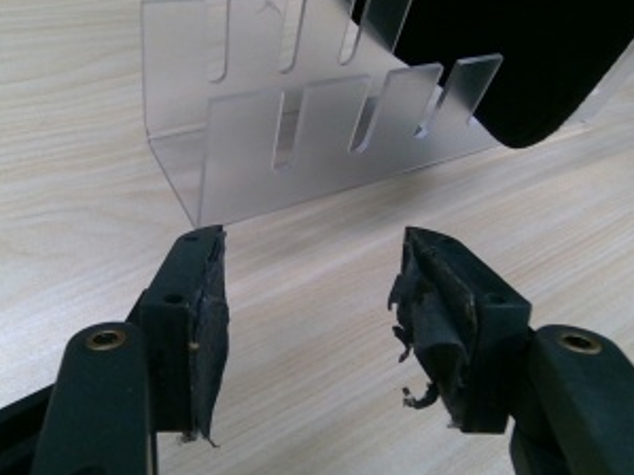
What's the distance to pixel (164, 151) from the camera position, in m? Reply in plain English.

From the viewpoint of this photo, pixel (164, 151) is 0.224 m away.

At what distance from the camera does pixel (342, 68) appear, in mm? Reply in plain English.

In camera coordinates, pixel (342, 68) has a depth of 254 mm.

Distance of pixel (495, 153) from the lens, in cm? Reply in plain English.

The distance between the lens and pixel (495, 153) is 29.5 cm.

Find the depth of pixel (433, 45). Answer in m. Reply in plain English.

The z-distance from the camera to pixel (433, 45) is 0.246 m.

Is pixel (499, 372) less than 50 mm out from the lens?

no

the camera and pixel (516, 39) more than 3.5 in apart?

yes

